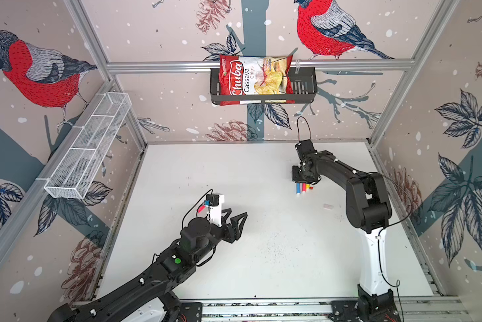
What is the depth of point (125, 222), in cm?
97.5
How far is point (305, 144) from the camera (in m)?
0.886
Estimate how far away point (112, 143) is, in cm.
81.4
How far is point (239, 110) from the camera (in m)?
1.143
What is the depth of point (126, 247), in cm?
89.1
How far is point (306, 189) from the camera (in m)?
1.042
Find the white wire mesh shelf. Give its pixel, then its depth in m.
(96, 130), 0.847 m
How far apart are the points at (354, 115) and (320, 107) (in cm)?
18.0
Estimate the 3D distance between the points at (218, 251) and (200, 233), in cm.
34.0
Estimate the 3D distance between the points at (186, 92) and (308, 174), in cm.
63.4
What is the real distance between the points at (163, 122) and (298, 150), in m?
0.682
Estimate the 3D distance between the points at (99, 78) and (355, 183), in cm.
100.6
